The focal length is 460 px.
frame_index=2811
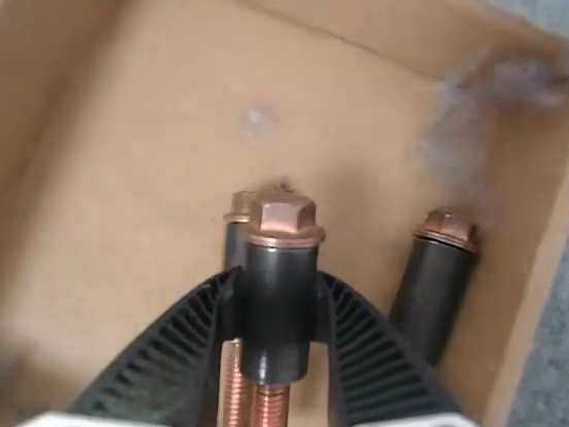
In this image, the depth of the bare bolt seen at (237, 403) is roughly 13.2 centimeters.
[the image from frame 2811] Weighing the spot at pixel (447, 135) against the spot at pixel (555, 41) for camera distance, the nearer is the spot at pixel (555, 41).
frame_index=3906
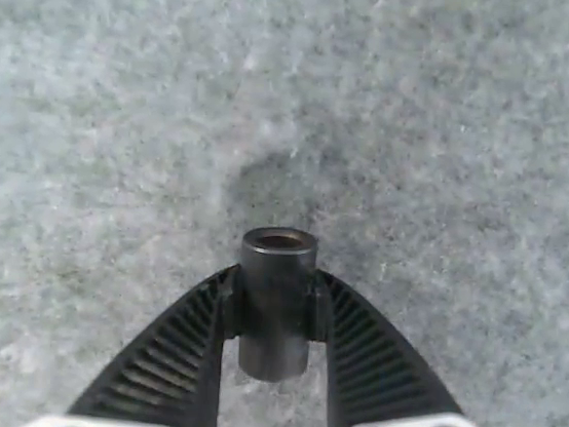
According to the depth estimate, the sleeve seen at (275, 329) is 11.4 centimeters from the camera.
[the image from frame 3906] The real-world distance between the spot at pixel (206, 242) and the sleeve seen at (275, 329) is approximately 3.3 centimeters.
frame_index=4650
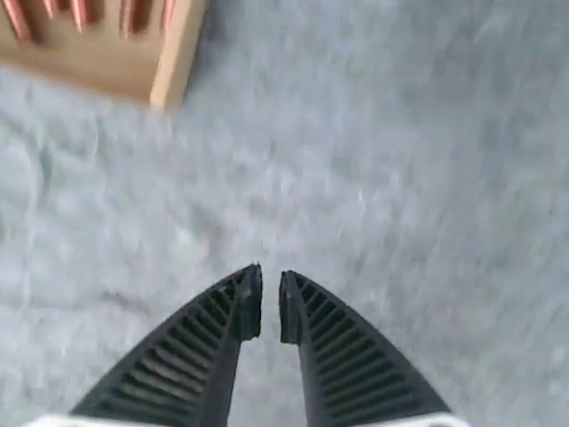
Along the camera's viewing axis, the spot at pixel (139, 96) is 22.9 centimeters out.
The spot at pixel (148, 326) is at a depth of 25.4 centimeters.
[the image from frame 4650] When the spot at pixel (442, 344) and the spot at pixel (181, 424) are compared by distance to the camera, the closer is the spot at pixel (181, 424).
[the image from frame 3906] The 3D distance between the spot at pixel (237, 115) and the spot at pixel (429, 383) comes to 8.1 centimeters.
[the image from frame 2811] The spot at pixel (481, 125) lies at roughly 17.5 centimeters from the camera.
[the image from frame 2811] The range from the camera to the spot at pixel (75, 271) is 16.6 centimeters.
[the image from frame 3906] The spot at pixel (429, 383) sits 8.6 centimeters from the camera.
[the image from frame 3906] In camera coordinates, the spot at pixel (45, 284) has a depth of 13.1 centimeters.
